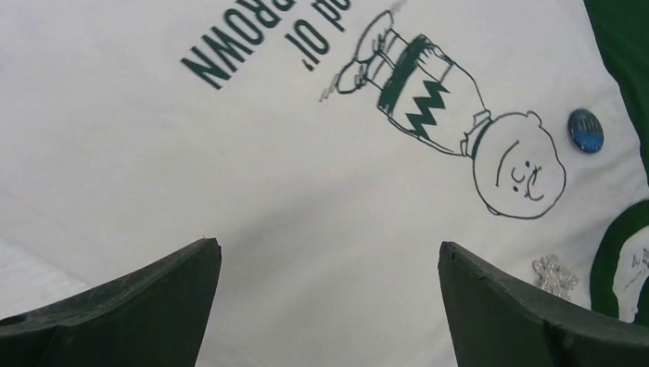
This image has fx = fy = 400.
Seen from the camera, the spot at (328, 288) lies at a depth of 10.6 in.
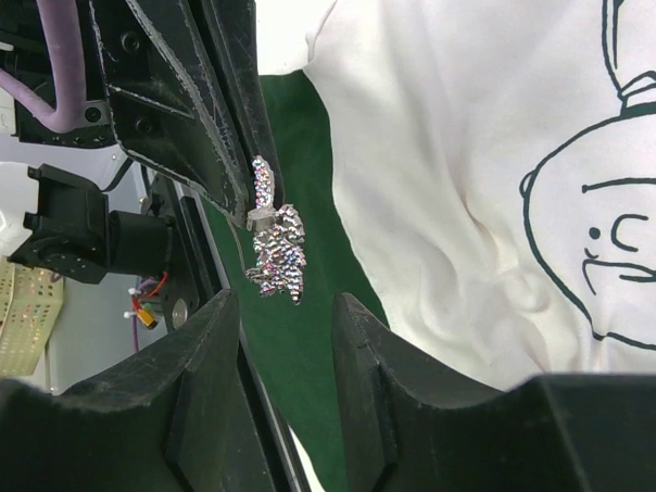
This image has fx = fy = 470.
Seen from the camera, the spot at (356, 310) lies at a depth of 4.8 in.
